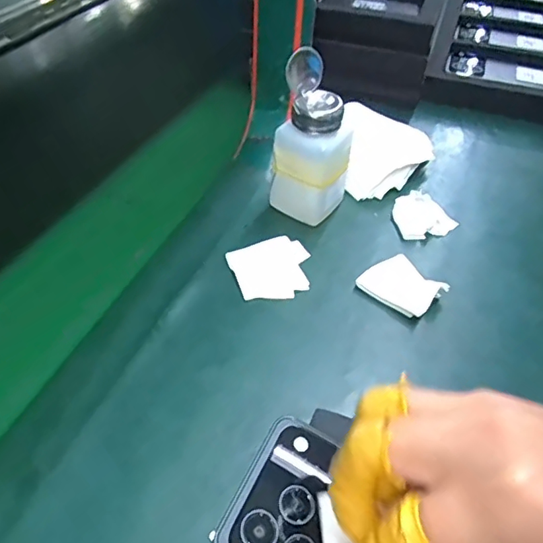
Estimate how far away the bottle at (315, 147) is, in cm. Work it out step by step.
Edge pixels: (318, 52), (293, 218)
Actual size ≈ 13.9 cm
Size in pixels = √((318 - 293)² + (218 - 52)²) = 168 px
Focal length ≈ 510 px
Distance from the camera = focal length × actual size / size in pixels = 510 × 13.9 / 168 = 42.2 cm
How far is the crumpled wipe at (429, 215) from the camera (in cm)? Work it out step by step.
Edge pixels: (394, 223), (458, 223)
Actual size ≈ 5.8 cm
Size in pixels = 458 - 394 = 64 px
Distance from the camera = focal length × actual size / size in pixels = 510 × 5.8 / 64 = 46.2 cm
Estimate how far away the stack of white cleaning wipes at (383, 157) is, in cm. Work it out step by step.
Edge pixels: (358, 102), (358, 201)
Actual size ≈ 10.0 cm
Size in pixels = 201 - 102 = 99 px
Distance from the camera = focal length × actual size / size in pixels = 510 × 10.0 / 99 = 51.5 cm
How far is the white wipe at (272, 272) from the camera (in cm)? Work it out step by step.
Edge pixels: (225, 255), (310, 255)
Actual size ≈ 6.8 cm
Size in pixels = 310 - 225 = 85 px
Distance from the camera = focal length × actual size / size in pixels = 510 × 6.8 / 85 = 40.8 cm
